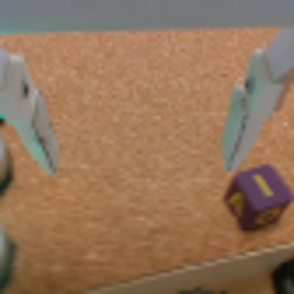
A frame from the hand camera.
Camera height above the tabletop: 0.27m
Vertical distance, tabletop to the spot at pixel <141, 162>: 0.00m
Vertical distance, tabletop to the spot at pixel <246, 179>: 0.04m
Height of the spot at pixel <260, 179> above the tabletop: 0.04m
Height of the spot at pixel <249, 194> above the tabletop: 0.04m
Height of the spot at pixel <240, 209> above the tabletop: 0.02m
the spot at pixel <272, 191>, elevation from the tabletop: 0.04m
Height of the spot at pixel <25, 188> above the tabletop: 0.00m
